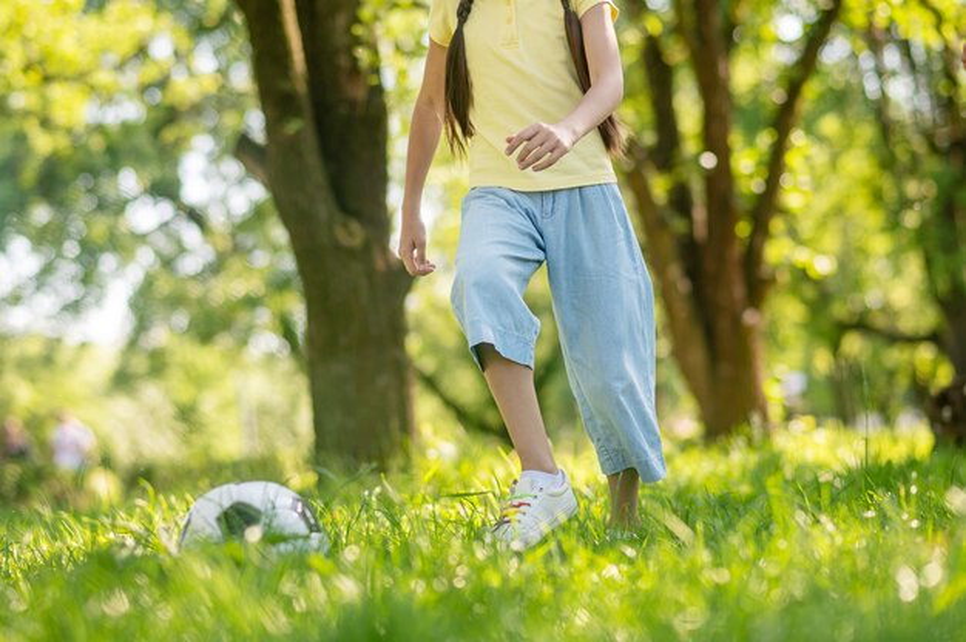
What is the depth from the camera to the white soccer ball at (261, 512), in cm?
569.9
